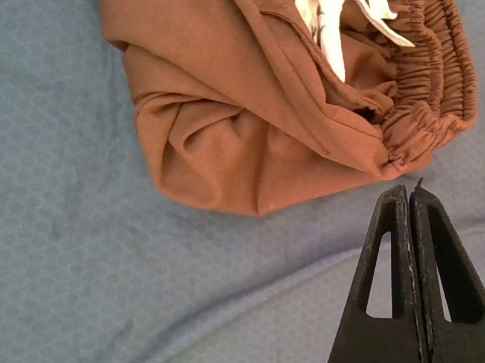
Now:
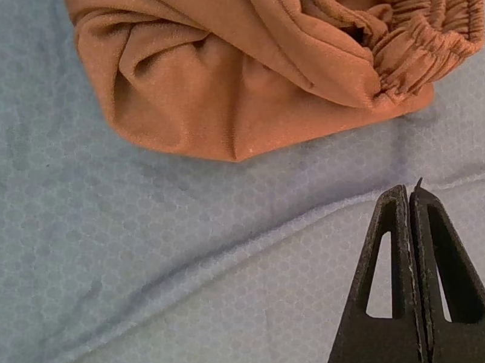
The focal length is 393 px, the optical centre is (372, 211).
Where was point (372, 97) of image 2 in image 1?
[380, 167]
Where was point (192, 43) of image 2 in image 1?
[229, 118]
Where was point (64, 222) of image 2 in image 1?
[105, 266]
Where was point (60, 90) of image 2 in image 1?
[112, 152]
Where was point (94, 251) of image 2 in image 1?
[129, 292]
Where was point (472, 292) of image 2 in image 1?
on the gripper
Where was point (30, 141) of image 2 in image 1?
[83, 195]
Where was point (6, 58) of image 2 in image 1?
[71, 126]
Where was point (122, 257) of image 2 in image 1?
[153, 299]
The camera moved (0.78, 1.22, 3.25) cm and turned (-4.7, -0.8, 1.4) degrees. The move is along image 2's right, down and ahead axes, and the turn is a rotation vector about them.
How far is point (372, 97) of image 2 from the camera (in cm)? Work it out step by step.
Same point in image 1: (380, 167)
Lens distortion: small
Without the rotation = (380, 167) rotated by (4.7, 0.8, -1.4) degrees = (384, 134)
Disparity in y = 134 - 97 = 37 px
Pixels from centre = 134 - 211 = -77 px
Depth = (focal length * move down - pixels from centre * move ahead) / disparity = (393 * 1.22 - (-77) * 3.25) / 37 = (479.46 - (-250.25)) / 37 = 729.71 / 37 = 19.7 cm
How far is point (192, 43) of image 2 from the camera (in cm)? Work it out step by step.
Same point in image 1: (229, 118)
Lens distortion: small
Without the rotation = (229, 118) rotated by (4.7, 0.8, -1.4) degrees = (229, 87)
Disparity in y = 87 - 43 = 44 px
Pixels from centre = 87 - 211 = -124 px
Depth = (focal length * move down - pixels from centre * move ahead) / disparity = (393 * 1.22 - (-124) * 3.25) / 44 = (479.46 - (-403)) / 44 = 882.46 / 44 = 20.1 cm
